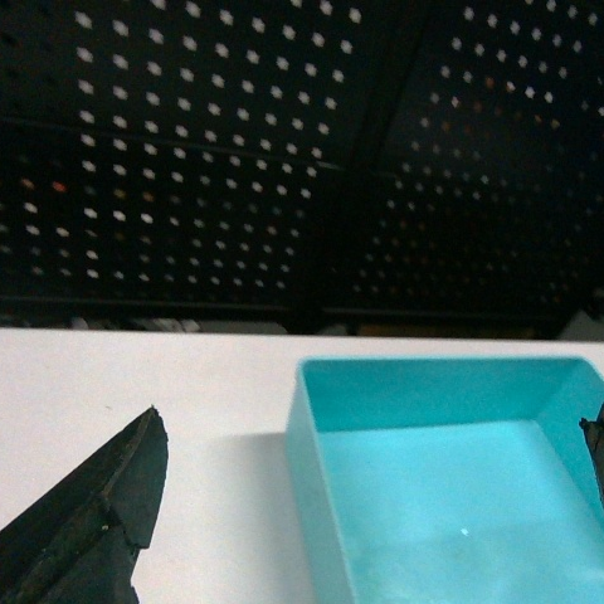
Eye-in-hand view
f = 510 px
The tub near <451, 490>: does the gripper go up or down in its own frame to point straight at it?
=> Down.
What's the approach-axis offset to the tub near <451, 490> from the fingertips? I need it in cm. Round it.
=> 26 centimetres.
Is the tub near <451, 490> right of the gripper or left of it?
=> Right.
